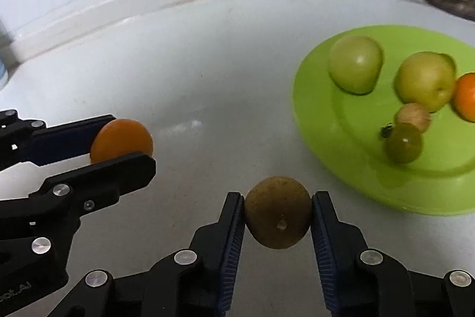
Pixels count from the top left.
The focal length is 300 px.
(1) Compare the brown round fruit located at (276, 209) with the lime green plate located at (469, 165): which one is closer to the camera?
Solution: the brown round fruit
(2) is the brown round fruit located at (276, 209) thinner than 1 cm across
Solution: no
